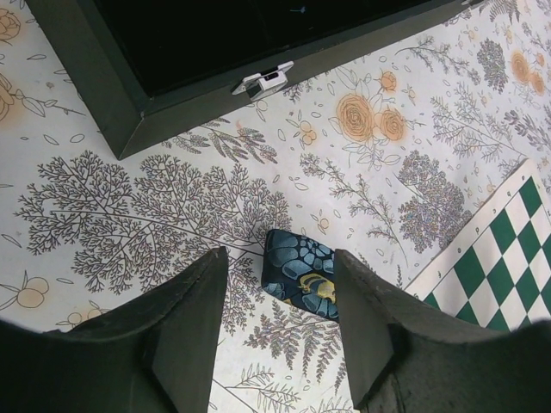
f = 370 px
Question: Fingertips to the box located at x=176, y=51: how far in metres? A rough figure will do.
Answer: 0.14

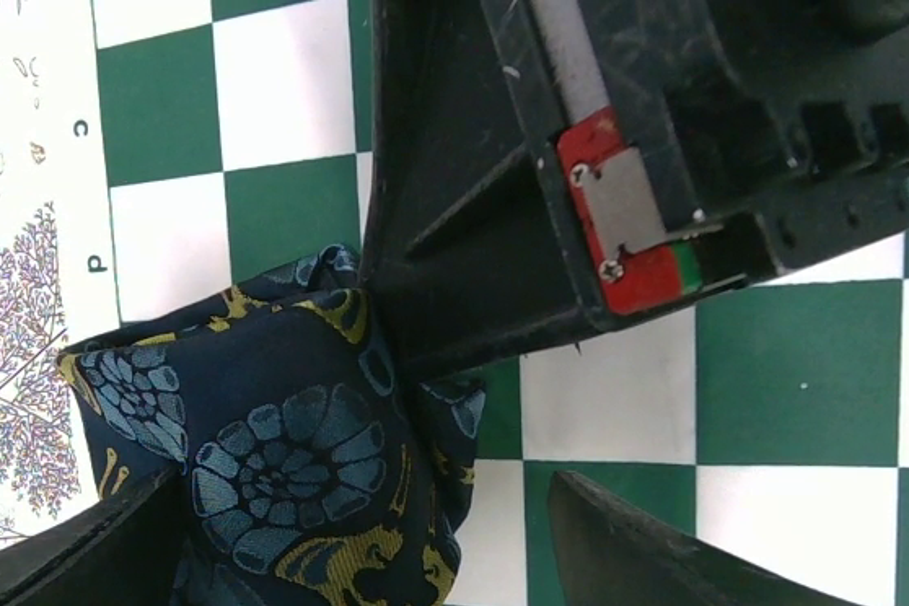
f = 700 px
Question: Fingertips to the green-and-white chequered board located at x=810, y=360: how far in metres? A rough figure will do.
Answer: 0.09

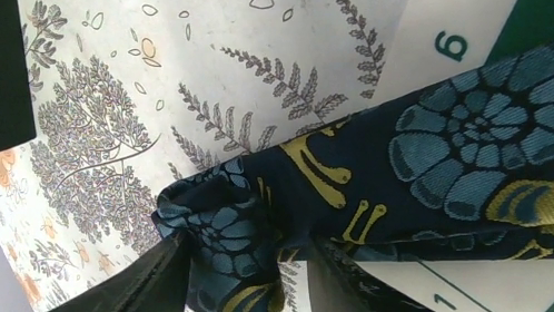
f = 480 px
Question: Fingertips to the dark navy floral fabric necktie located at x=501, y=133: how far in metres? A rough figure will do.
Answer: 0.08

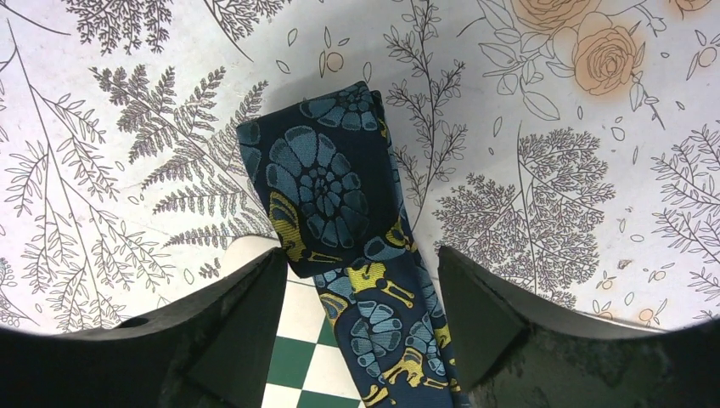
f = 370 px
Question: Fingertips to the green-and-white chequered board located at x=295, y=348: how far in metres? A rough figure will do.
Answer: 0.09

